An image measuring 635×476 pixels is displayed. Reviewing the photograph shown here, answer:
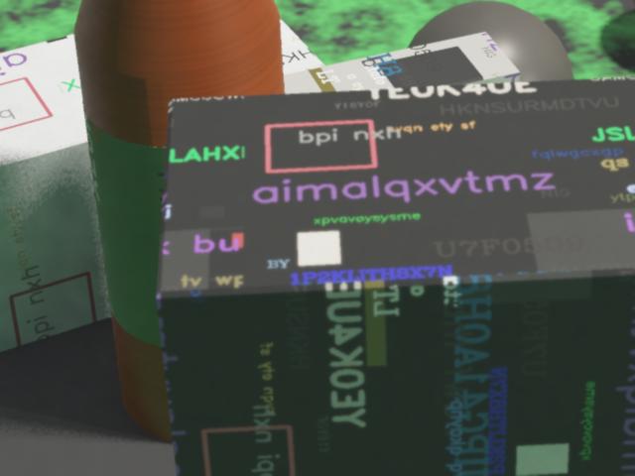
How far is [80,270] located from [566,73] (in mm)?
191

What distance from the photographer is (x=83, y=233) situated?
640mm

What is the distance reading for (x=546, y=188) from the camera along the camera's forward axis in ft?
1.063

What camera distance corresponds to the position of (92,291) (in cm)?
65.5

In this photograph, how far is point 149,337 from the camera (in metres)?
0.588

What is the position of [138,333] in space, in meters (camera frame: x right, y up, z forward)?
(-0.056, -0.030, 0.590)

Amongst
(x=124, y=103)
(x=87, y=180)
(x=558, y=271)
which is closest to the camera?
(x=558, y=271)

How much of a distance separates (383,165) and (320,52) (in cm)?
47.8

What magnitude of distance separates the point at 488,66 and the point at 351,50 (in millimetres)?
177

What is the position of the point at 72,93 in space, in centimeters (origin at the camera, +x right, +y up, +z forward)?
(-8.3, 4.9, 64.4)

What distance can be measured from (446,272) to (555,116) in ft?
0.164

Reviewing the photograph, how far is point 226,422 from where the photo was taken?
32.1 centimetres

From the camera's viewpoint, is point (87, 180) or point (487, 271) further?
point (87, 180)

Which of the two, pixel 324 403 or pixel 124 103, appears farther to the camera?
pixel 124 103

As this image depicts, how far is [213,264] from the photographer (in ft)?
1.019

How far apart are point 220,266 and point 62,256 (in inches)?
13.32

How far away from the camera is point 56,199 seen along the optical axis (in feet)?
2.059

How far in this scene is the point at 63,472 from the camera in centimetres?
60.3

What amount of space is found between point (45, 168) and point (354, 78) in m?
0.106

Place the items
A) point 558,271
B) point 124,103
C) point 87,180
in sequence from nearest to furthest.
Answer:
point 558,271
point 124,103
point 87,180

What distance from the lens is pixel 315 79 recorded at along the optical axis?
2.076 feet

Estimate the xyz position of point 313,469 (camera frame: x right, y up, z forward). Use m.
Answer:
(-0.001, -0.040, 0.328)
